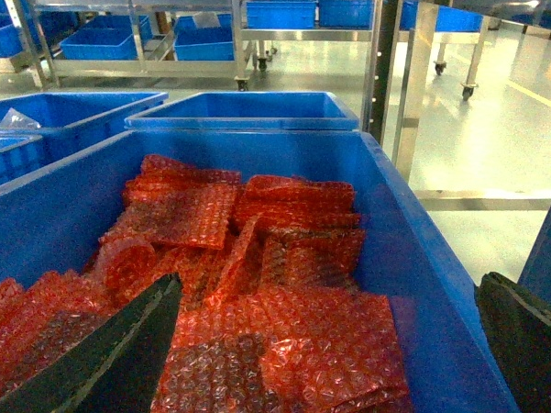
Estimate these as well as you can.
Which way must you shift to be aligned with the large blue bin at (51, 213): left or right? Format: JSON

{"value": "left"}

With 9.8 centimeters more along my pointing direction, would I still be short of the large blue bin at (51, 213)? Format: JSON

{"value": true}

